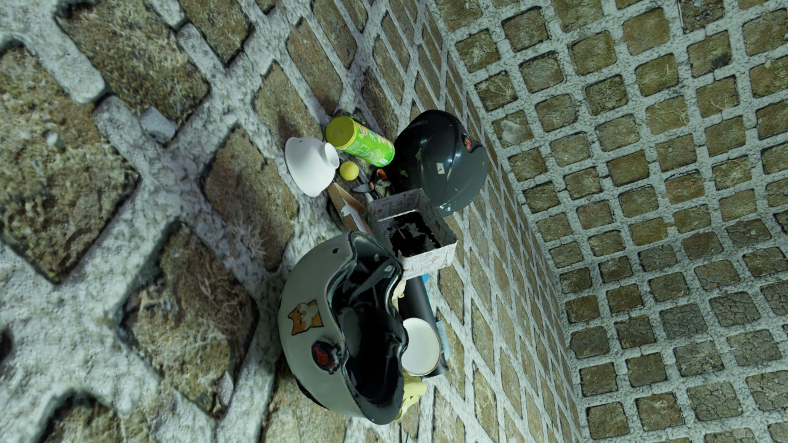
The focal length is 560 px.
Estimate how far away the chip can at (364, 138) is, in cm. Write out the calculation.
Edge pixels: (327, 124), (391, 162)
Actual span parallel to the image plane ≈ 16.6 cm
Apparent span = √((391 - 327)² + (162 - 124)²) = 74 px
Distance = focal length · actual span / apparent span = 560 · 16.6 / 74 = 125.6 cm
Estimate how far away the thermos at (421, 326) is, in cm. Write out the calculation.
Edge pixels: (420, 276), (426, 377)
Actual span parallel to the image plane ≈ 22.3 cm
Apparent span = √((426 - 420)² + (377 - 276)²) = 101 px
Distance = focal length · actual span / apparent span = 560 · 22.3 / 101 = 123.6 cm
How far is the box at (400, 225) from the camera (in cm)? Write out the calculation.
Edge pixels: (335, 182), (434, 271)
Actual span parallel to the image plane ≈ 27.1 cm
Apparent span = √((434 - 335)² + (271 - 182)²) = 133 px
Distance = focal length · actual span / apparent span = 560 · 27.1 / 133 = 114.1 cm
